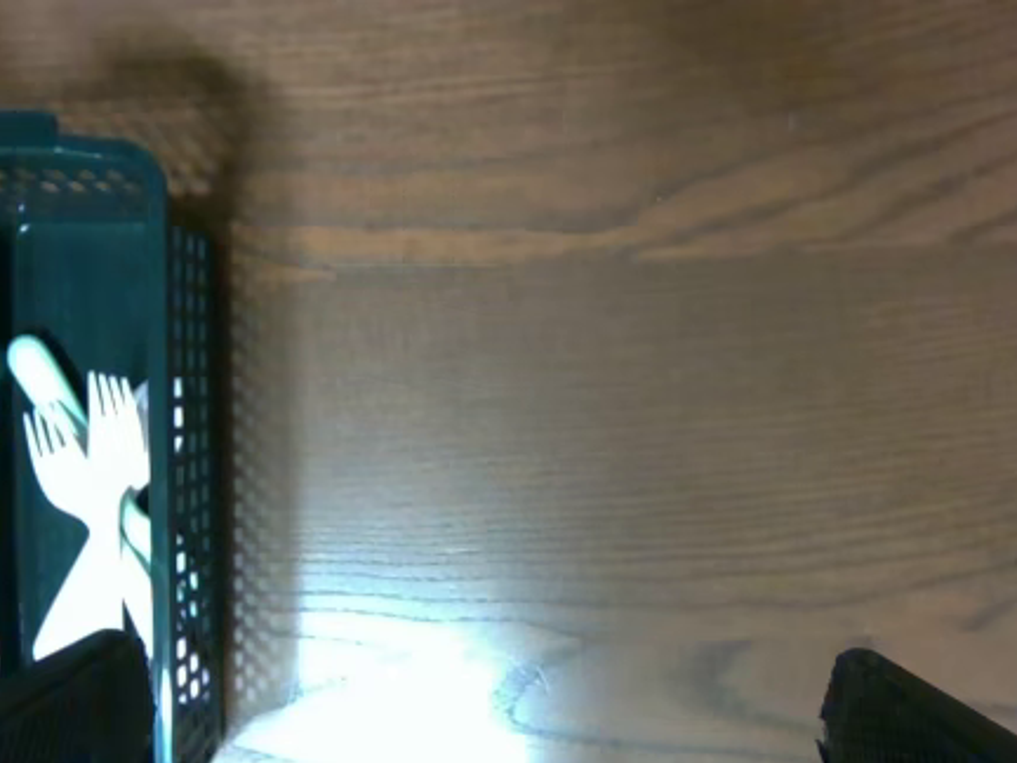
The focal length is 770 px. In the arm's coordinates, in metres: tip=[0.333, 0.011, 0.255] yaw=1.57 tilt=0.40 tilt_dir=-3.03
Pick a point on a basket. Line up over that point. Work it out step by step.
Basket: at (8, 239)
Spot straight below the gripper: (510, 475)
Gap right in the picture ~ -0.238 m
Gap up in the picture ~ 0.112 m
Picture right, in the arm's axes = (cos(yaw), sin(yaw)) = (cos(1.57), sin(1.57)) = (0.001, 1.000)
Picture up, in the arm's axes = (-sin(yaw), cos(yaw)) = (-1.000, 0.001)
Move = gap right * picture right + gap up * picture up = -0.238 * (0.001, 1.000) + 0.112 * (-1.000, 0.001) = (-0.112, -0.238) m
New position = tip + move = (0.333, 0.011) + (-0.112, -0.238) = (0.221, -0.227) m
Distance to move = sqrt((-0.112)**2 + (-0.238)**2) = 0.263 m
Lined up before moving (within 0.02 m)? 0.263 >= 0.02, so no
